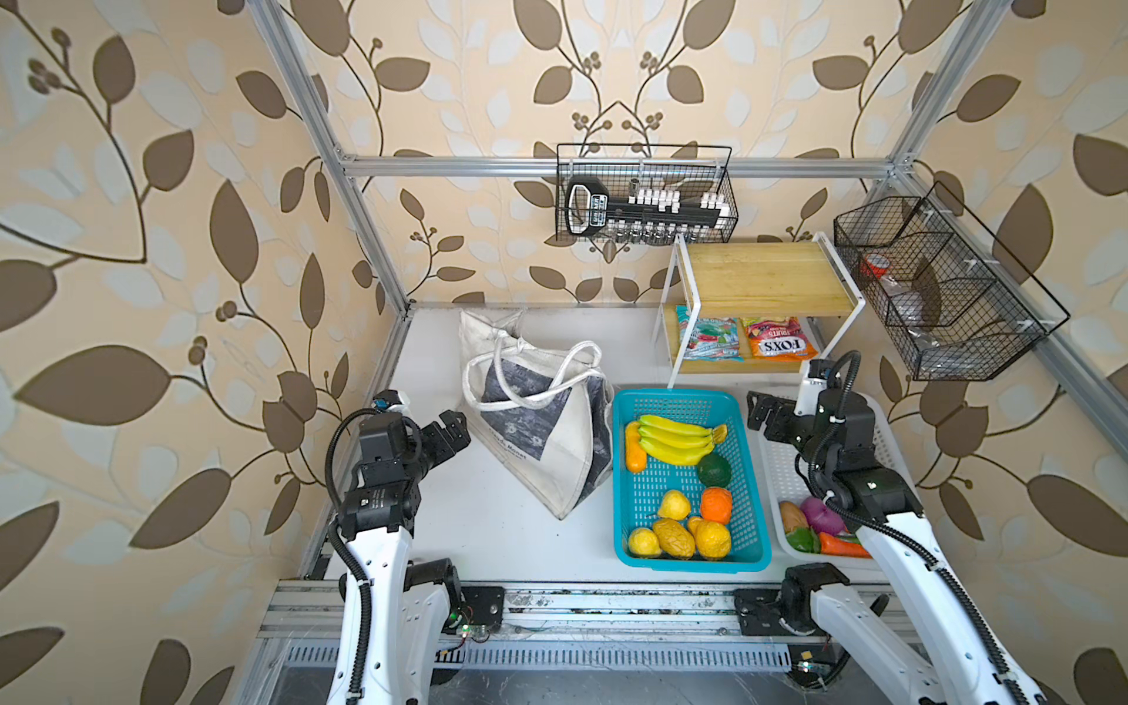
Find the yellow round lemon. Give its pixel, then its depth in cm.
(713, 538), 77.5 cm
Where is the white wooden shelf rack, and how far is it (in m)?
(723, 278), 0.818 m
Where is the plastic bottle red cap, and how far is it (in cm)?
(904, 304), 72.6 cm
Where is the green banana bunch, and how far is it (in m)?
(666, 440), 0.916 m
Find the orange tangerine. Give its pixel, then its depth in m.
(717, 503), 0.818 m
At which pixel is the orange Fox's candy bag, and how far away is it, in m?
(772, 339), 0.911 m
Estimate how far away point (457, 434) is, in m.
0.70
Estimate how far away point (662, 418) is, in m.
0.95
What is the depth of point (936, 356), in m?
0.65
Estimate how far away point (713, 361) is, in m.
0.90
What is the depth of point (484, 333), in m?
0.81
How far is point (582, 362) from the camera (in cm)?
83.1
